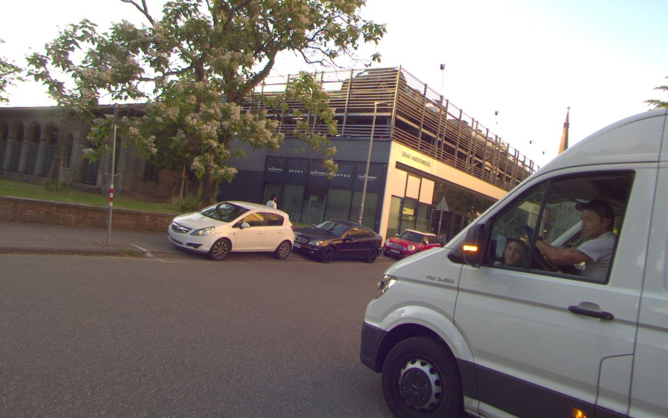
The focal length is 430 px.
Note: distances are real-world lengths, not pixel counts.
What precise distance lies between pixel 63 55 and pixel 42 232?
4299 millimetres

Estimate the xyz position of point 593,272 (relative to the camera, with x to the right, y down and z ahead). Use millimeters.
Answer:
(1829, 429, 2909)

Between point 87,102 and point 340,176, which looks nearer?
point 87,102

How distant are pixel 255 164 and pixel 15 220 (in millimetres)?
18083

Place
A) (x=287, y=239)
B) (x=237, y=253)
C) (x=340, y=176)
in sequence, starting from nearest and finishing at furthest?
(x=237, y=253) → (x=287, y=239) → (x=340, y=176)

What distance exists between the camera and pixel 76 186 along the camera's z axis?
1221 inches

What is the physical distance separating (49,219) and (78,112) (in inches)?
144

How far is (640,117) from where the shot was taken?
264 centimetres

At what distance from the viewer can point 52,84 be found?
11.0 m

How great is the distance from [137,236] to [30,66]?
4886 mm

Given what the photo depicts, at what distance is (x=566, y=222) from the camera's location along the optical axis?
14.4ft

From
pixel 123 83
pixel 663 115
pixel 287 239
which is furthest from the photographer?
pixel 287 239

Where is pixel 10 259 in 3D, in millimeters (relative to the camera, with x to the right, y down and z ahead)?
(-5840, 878, 8092)

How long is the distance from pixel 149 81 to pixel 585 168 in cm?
1196

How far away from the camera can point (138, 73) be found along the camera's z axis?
35.9 feet

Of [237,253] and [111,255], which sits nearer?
[111,255]

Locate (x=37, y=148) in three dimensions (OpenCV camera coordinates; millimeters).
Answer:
(-23739, -4692, 35876)

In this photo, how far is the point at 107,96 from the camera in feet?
34.9

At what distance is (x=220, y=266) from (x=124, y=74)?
5041 mm

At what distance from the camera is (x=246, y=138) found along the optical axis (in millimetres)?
12569

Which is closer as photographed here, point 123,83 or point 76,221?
point 123,83

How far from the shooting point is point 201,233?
36.7 ft

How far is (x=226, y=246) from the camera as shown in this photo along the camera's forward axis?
1165 centimetres
